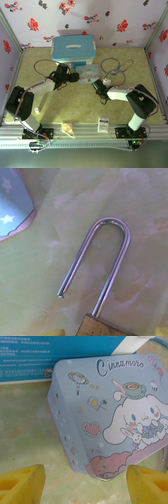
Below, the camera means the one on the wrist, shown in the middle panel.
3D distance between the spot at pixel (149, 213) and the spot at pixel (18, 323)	9.7 cm.
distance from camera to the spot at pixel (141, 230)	10.5 cm.
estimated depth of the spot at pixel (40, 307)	10.6 cm.
